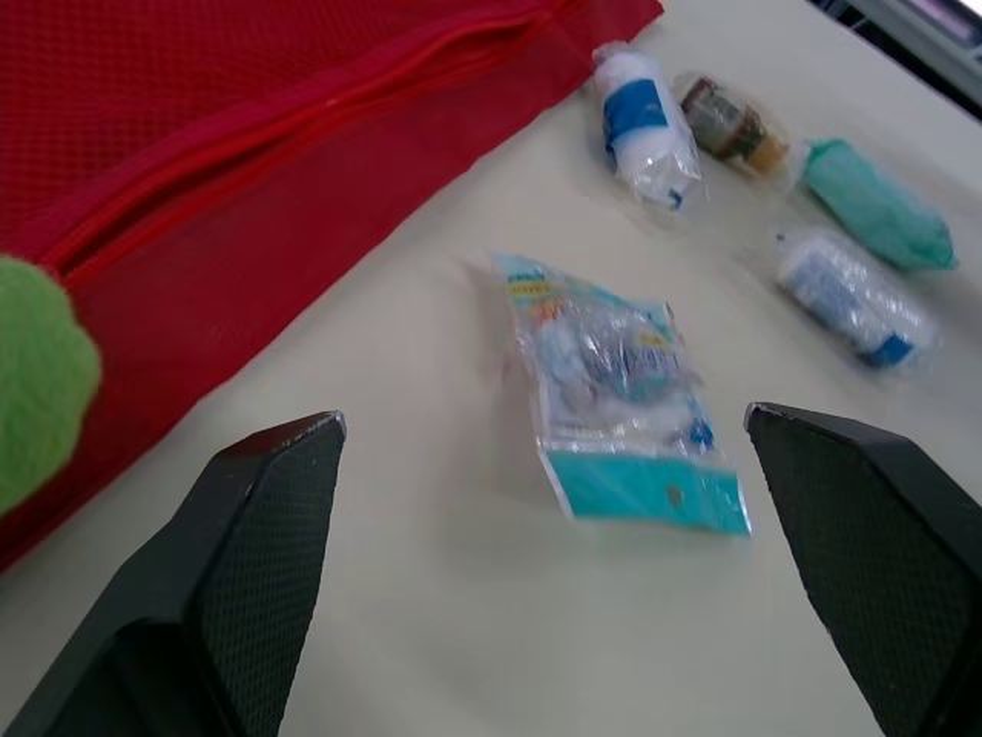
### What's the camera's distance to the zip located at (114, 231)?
I'd estimate 14.0 cm.

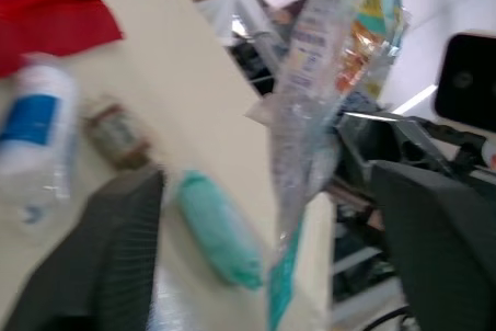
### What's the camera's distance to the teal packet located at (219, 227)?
I'd estimate 30.8 cm.

